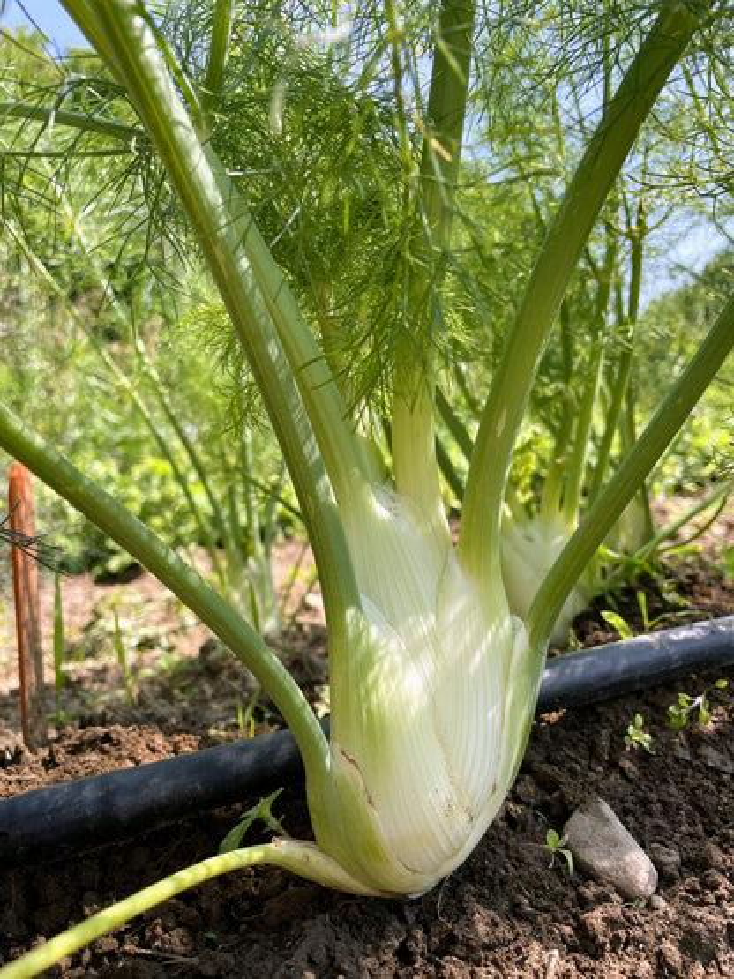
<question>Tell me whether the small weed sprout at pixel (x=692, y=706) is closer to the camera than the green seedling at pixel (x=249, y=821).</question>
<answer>no</answer>
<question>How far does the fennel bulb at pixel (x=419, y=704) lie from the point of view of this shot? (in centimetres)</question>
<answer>Depth: 38.8 centimetres.</answer>
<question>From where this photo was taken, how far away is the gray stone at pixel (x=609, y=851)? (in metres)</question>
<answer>It's about 0.409 metres away.</answer>
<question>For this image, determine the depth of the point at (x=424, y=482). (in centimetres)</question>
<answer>That's 42.7 centimetres.</answer>
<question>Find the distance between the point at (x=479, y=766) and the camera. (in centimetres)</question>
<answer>Close to 39.0 centimetres.</answer>
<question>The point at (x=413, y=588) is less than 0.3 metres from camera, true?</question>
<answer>no</answer>
